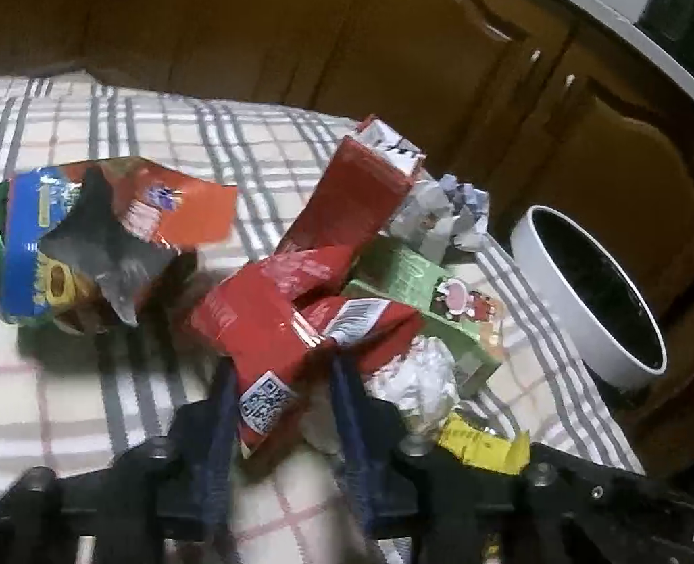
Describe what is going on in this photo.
A dark two-fingered gripper reaches over a surface covered in plaid cloth, where empty-looking wrappers, small boxes and crumpled paper are scattered. A crumpled red package with a QR code is right by the gripper's fingers. A white bin with a dark inside stands beside the cloth, in front of brown wooden cabinets.
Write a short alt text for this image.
Robot gripper over crumpled packaging on plaid cloth
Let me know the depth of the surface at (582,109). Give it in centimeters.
Depth: 59.7 centimetres.
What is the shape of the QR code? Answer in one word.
Square
